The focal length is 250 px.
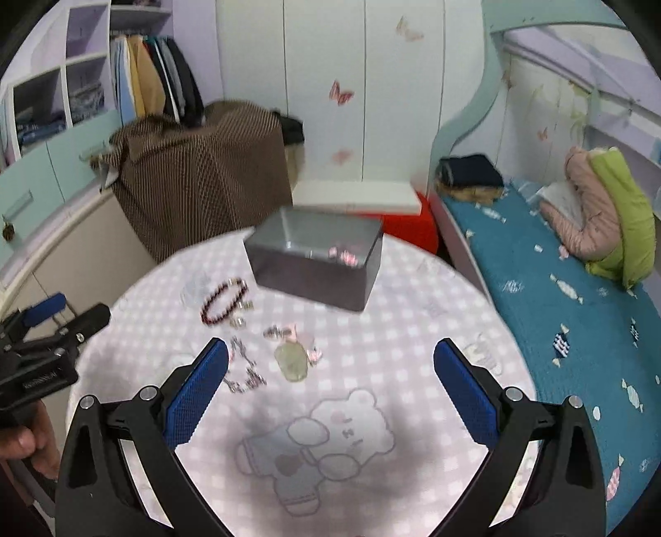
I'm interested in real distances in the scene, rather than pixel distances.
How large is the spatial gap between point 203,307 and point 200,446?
174 millimetres

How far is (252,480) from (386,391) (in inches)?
5.57

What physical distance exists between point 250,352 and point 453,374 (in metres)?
0.211

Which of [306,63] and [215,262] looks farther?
[306,63]

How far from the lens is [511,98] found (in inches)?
34.82

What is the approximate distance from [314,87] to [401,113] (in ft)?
1.510

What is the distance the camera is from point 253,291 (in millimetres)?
312

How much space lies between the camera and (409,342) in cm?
24.5

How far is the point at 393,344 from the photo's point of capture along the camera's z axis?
24.5 centimetres

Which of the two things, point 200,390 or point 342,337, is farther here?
point 342,337

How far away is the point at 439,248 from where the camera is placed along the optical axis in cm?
128.8

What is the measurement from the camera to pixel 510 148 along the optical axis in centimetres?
107.5

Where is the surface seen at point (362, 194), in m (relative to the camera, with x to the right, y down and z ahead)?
(0.159, -0.366, 1.211)

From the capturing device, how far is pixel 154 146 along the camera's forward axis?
1.877 feet

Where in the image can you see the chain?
(244, 372)

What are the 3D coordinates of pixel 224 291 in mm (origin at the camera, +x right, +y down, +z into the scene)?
(-139, 29, 315)

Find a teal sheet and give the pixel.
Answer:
(558, 289)

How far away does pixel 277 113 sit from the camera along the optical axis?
3.072ft

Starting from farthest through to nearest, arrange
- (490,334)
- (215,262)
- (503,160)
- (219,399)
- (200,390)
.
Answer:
(503,160), (215,262), (490,334), (219,399), (200,390)

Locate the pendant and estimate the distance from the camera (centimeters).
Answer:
(291, 364), 23.4 centimeters
